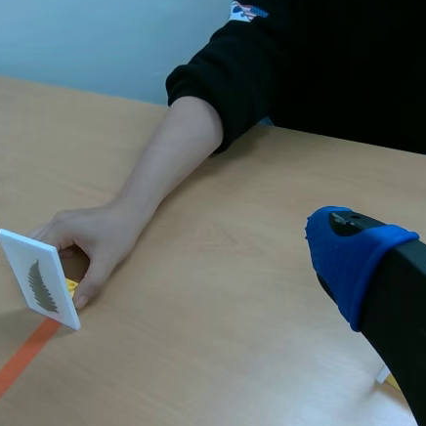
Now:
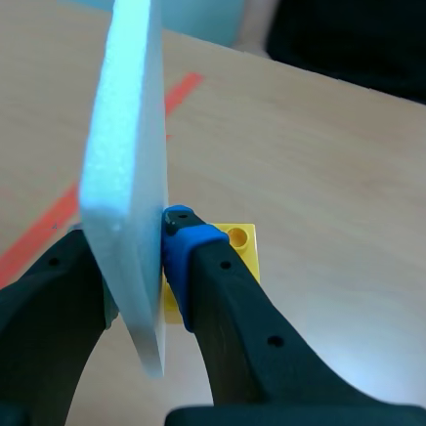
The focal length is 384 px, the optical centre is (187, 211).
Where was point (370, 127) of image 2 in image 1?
[340, 170]
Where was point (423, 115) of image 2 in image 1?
[385, 156]
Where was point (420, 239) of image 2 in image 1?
hidden
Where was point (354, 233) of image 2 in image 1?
hidden
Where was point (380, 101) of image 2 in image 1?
[350, 147]
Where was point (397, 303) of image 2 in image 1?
hidden
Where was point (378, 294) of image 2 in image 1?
hidden
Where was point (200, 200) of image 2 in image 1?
[208, 236]
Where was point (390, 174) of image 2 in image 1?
[352, 205]
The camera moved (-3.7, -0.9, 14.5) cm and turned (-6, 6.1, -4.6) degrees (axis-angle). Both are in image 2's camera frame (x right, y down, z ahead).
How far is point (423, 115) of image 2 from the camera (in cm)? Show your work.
Same point in image 1: (385, 156)
Lens distortion: small
Corrected for the turn = (385, 156) rotated by (6, -6.1, 4.6) degrees = (344, 132)
Shift in x = 344 - 423 = -79 px
Pixels from centre = 344 - 187 = 157 px
Depth = (focal length * move right - pixels from centre * move ahead) / shift = (384 * (-3.7) - 157 * 14.5) / (-79) = (-1420.8 - 2276.5) / (-79) = -3697.3 / (-79) = 46.8 cm
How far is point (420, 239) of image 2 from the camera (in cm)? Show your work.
Same point in image 1: hidden, so can't triangulate
Depth by eye ~ 32.9 cm
